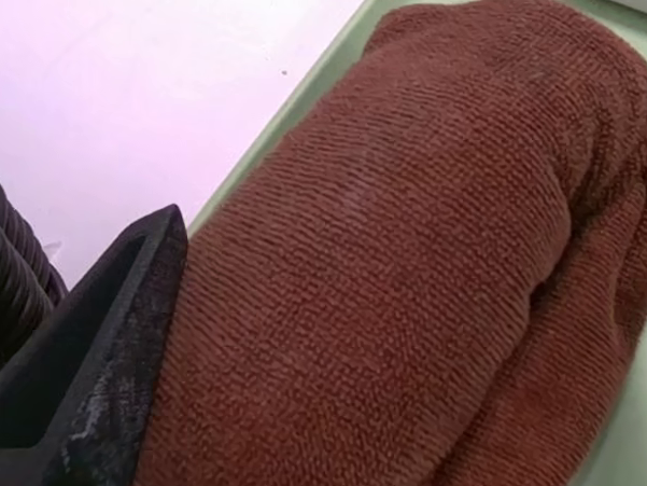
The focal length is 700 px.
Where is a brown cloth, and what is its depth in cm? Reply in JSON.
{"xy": [434, 253], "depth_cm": 10.9}
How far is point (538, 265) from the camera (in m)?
0.119
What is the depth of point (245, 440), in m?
0.101
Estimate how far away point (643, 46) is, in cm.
18.6
